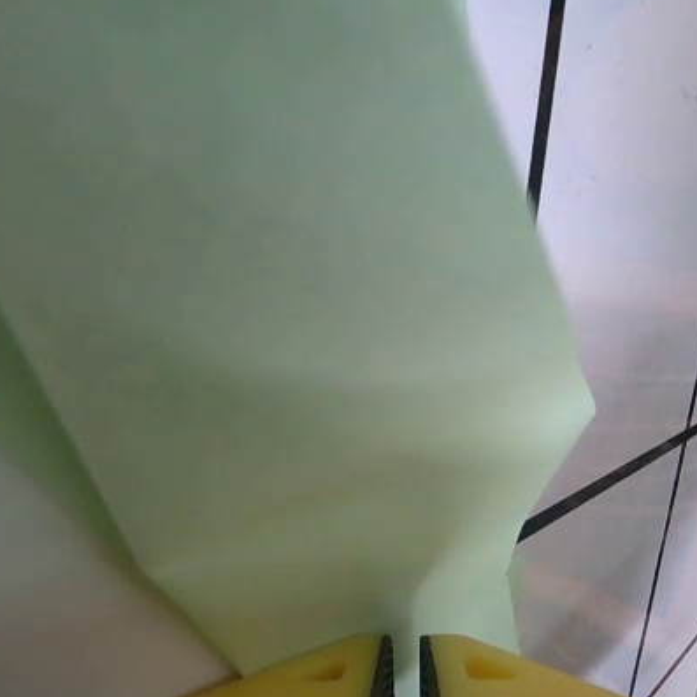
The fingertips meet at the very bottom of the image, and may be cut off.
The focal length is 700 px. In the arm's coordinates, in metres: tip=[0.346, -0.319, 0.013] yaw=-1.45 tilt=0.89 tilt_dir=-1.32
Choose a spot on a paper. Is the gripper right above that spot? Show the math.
Paper: at (236, 206)
Where the gripper would land: (379, 649)
Gap right in the picture ≈ -0.018 m
Gap up in the picture ≈ 0.061 m
Picture right, in the arm's axes = (cos(yaw), sin(yaw)) = (cos(-1.45), sin(-1.45)) = (0.121, -0.993)
Picture up, in the arm's axes = (-sin(yaw), cos(yaw)) = (0.993, 0.121)
Move = gap right × picture right + gap up × picture up = -0.018 × (0.121, -0.993) + 0.061 × (0.993, 0.121) = (0.058, 0.025) m
Goal = tip + move = (0.346, -0.319) + (0.058, 0.025) = (0.404, -0.294) m
Distance to move = √(0.058² + 0.025²) = 0.063 m
Lined up (within 0.02 m)? 0.063 ≥ 0.02, so no
